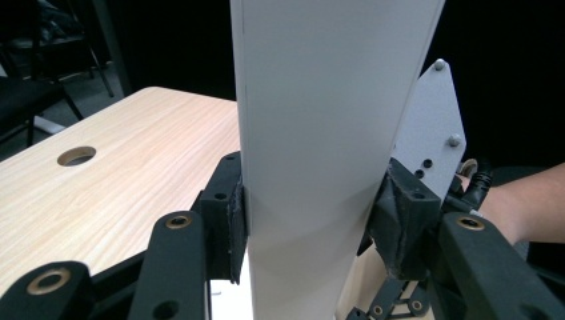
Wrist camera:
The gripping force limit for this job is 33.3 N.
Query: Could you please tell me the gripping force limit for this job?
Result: 33.3 N
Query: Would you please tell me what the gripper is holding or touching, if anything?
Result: A tall, smooth white object
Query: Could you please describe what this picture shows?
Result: A tall, plain white object stands between two black gripper fingers, with a light wood-grain table, dark chairs and part of a person's arm in view around it.
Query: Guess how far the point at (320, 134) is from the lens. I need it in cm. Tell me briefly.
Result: 7.2 centimetres from the camera.
